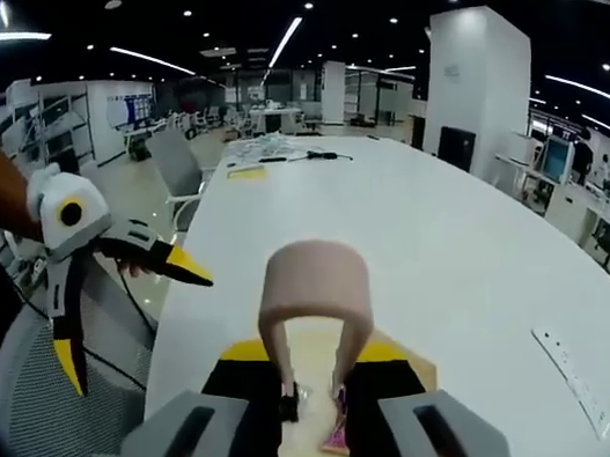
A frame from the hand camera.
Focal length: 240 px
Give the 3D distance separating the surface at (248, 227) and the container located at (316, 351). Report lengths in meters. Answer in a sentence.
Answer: The straight-line distance between the surface at (248, 227) and the container located at (316, 351) is 0.34 m.
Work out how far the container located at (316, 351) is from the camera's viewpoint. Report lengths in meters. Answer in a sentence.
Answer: The picture puts the container located at (316, 351) at a depth of 0.27 m.
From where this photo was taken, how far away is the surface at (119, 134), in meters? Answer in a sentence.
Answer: Along the camera's viewing axis, the surface at (119, 134) is 4.83 m out.
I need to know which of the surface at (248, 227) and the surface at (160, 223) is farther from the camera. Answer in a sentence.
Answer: Checking the surface at (248, 227) against the surface at (160, 223), the farther from the camera turns out to be the surface at (160, 223).
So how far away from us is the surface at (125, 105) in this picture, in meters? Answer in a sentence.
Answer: The surface at (125, 105) lies at roughly 4.67 m from the camera.
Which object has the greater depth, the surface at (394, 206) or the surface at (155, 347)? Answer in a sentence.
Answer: Measured from the camera, the farther of the surface at (394, 206) and the surface at (155, 347) is the surface at (394, 206).
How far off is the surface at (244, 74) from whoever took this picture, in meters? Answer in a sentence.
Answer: The camera is separated from the surface at (244, 74) by 5.59 m.
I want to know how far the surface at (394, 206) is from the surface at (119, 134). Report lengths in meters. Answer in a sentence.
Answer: From the surface at (394, 206) to the surface at (119, 134) it is 7.16 m.
